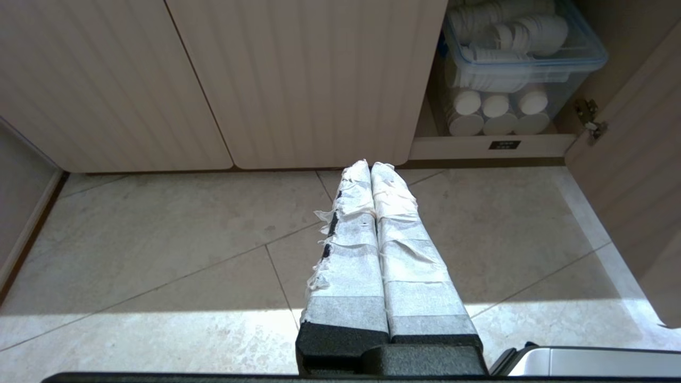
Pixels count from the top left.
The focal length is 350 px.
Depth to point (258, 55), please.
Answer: 592 millimeters
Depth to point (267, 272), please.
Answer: 783 millimeters
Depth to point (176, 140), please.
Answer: 775 millimeters
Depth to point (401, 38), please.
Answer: 573 millimeters
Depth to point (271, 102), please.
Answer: 686 millimeters
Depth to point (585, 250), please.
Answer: 807 millimeters
